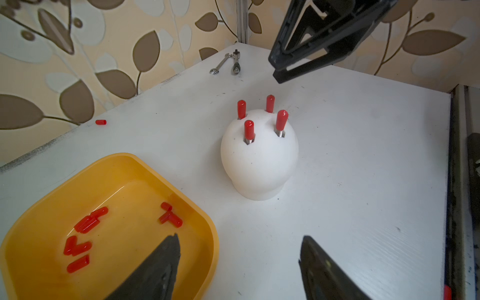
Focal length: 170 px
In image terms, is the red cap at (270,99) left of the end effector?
No.

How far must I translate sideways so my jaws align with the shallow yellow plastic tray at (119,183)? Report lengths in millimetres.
Roughly 207 millimetres to the left.

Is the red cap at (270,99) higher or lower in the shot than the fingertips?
In the shot, the red cap at (270,99) appears higher than the fingertips.

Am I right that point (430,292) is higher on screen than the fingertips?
No.

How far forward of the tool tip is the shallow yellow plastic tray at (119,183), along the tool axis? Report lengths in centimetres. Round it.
17 centimetres.

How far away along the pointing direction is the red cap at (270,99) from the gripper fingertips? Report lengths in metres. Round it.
Something like 0.17 metres.

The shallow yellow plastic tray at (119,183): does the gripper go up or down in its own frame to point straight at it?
You'd move down.

